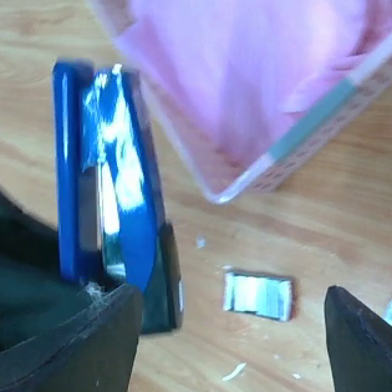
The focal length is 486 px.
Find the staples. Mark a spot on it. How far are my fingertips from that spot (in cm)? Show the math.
Where the fingertips would meet: at (231, 297), depth: about 14.9 cm
Staples: at (256, 294), depth: about 46.6 cm
Forward = object depth - fingertip depth = 46.6 - 14.9 = 31.7 cm
Right of the fingertips: about 1.1 cm
Down from the fingertips: about 3.9 cm
Total distance = sqrt(forward^2 + right^2 + down^2) = sqrt(31.7^2 + 1.1^2 + 3.9^2) = 32.0 cm
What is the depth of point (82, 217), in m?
0.247
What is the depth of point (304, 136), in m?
0.350
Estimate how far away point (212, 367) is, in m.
0.507
